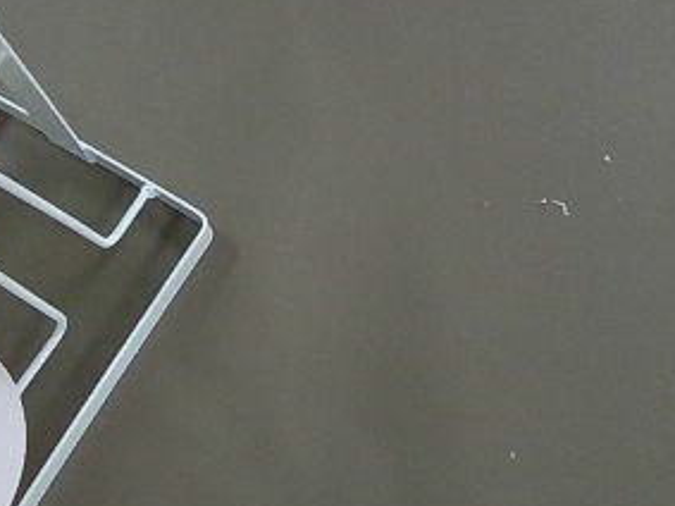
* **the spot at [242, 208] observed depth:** 41 cm.
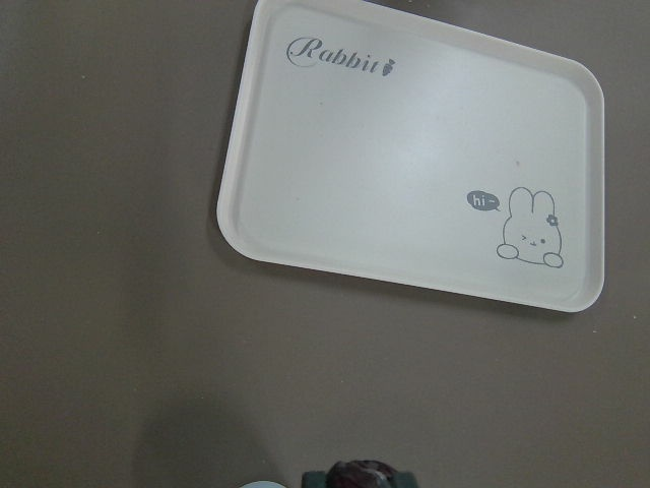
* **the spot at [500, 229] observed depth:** 38 cm.
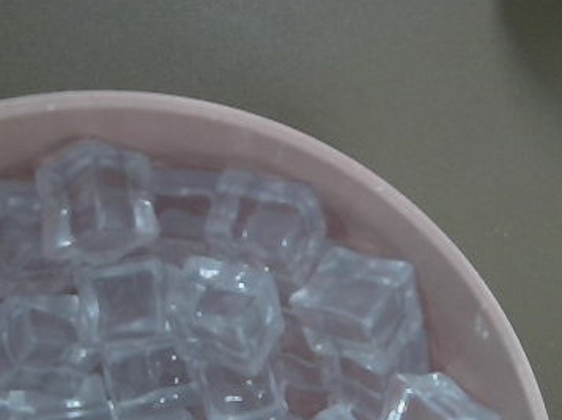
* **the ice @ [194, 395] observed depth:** 19 cm.
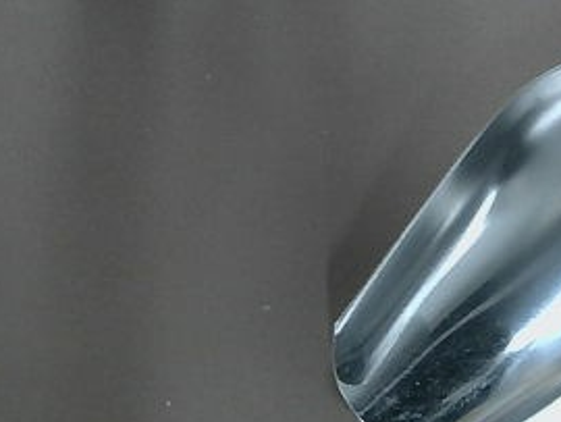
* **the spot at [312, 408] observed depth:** 31 cm.
